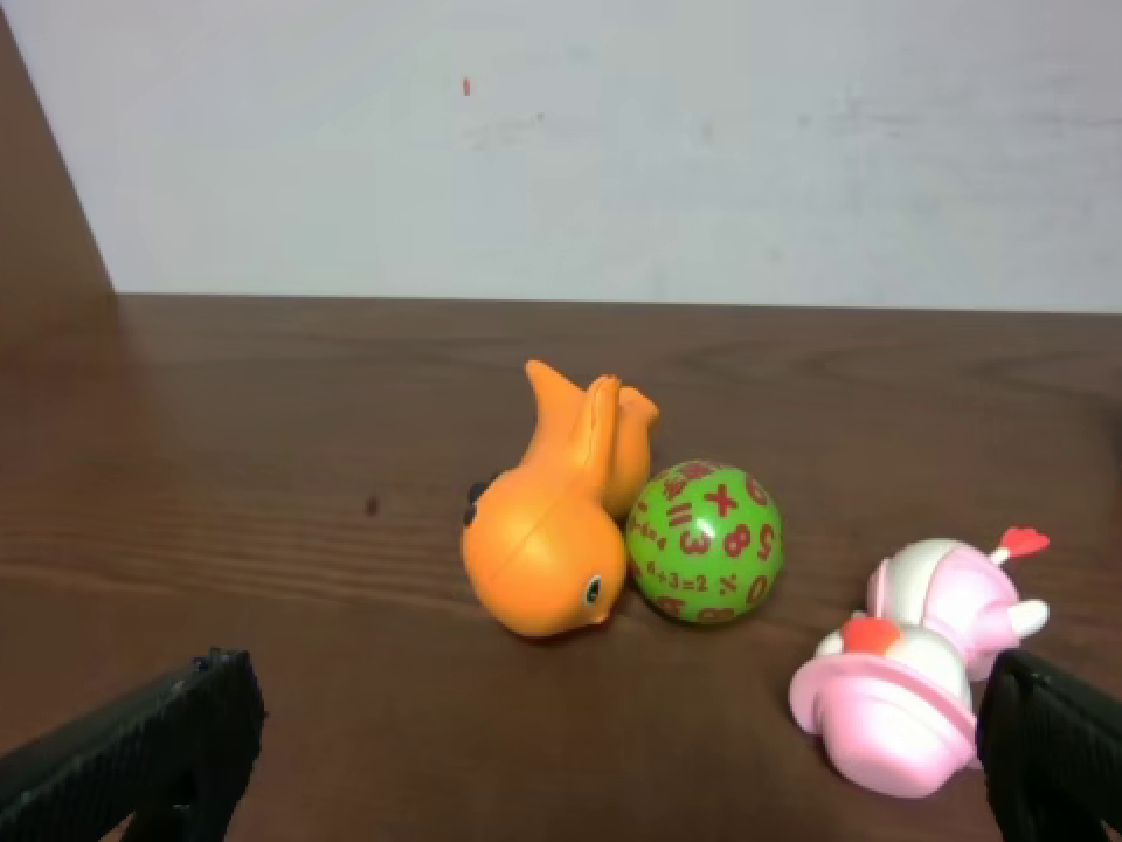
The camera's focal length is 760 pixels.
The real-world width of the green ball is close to 62 millimeters.
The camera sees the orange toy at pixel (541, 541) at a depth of 295 millimeters.
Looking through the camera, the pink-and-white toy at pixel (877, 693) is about 245 millimeters away.
